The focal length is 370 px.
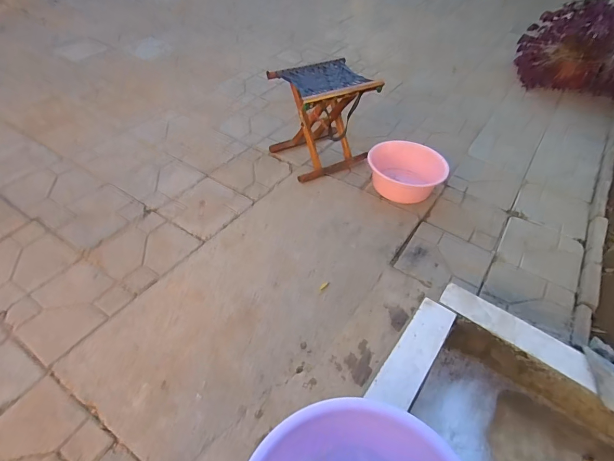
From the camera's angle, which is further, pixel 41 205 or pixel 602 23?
pixel 602 23

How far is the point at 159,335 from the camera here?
896 mm

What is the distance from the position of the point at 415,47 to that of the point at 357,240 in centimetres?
187.5

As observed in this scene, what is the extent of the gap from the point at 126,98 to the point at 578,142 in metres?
2.179

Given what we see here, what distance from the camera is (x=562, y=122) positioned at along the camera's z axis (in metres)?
1.854

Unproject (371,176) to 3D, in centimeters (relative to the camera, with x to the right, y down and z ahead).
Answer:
(24.6, -20.6, 139.5)

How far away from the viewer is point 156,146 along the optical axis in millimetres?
1523

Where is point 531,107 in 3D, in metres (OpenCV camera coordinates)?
(1.194, -0.653, 1.962)

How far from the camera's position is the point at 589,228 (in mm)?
1284

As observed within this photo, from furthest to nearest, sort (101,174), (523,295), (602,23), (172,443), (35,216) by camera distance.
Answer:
1. (602,23)
2. (101,174)
3. (35,216)
4. (523,295)
5. (172,443)

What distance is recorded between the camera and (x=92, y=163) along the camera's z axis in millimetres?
1439

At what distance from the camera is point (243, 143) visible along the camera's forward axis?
1537mm

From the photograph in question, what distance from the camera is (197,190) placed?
51.48 inches

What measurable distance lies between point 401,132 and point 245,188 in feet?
2.511

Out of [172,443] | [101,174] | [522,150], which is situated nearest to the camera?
[172,443]

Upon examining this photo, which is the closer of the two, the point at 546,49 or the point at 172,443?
the point at 172,443

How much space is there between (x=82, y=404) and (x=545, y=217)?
4.906ft

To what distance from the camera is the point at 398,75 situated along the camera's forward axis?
208.4 centimetres

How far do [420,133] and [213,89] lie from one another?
1070 mm

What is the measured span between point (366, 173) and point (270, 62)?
3.748 ft

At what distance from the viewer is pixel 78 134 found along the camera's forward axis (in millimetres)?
1619

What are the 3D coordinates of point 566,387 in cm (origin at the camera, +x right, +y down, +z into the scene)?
(54.5, 32.9, 77.4)
